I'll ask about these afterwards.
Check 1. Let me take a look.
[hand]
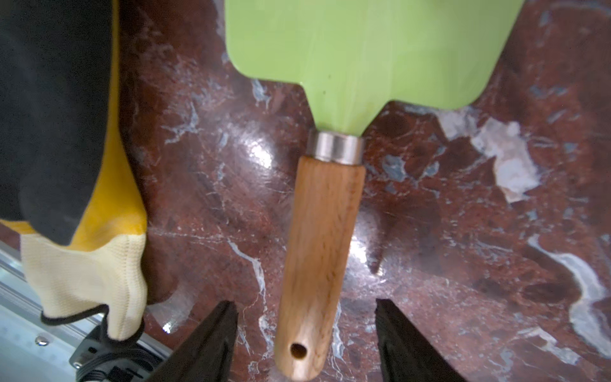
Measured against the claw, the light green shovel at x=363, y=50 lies right.
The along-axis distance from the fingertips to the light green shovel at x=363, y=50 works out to 0.9 cm.
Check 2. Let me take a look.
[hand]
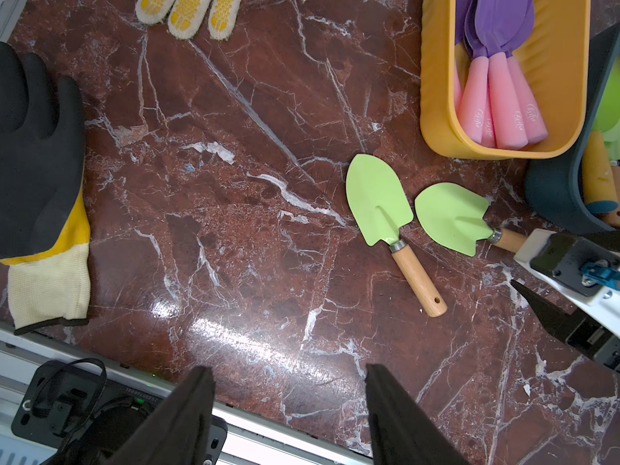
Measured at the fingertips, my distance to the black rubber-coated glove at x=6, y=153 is 30.1 cm.
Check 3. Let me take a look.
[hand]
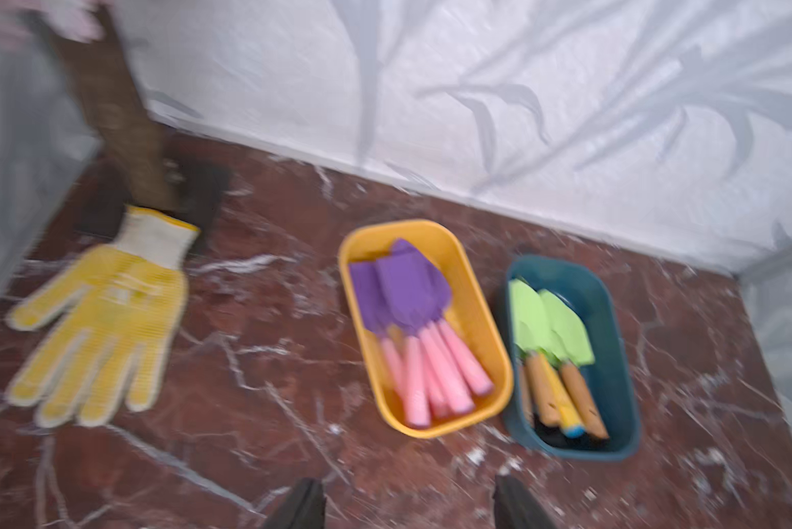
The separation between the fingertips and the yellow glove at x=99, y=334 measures 42.5 cm.
